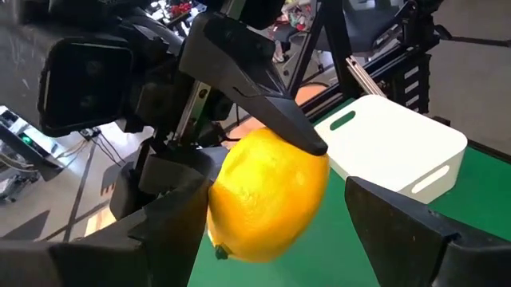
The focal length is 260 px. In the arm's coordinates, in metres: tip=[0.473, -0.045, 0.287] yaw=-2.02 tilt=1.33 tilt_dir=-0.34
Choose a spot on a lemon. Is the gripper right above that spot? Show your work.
Lemon: at (267, 195)
Spot straight below the gripper: (281, 191)
Offset right in the picture: about -0.002 m
Offset up in the picture: about -0.009 m
Picture right, in the arm's axes = (cos(yaw), sin(yaw)) = (cos(-2.02), sin(-2.02)) = (-0.434, -0.901)
Picture up, in the arm's axes = (-sin(yaw), cos(yaw)) = (0.901, -0.434)
Move = offset right * picture right + offset up * picture up = -0.002 * (-0.434, -0.901) + (-0.009) * (0.901, -0.434) = (-0.007, 0.006) m
Goal = tip + move = (0.473, -0.045) + (-0.007, 0.006) = (0.466, -0.039) m
Distance to move = sqrt((-0.007)^2 + 0.006^2) = 0.009 m
Lined up (within 0.02 m)? 0.009 < 0.02, so yes
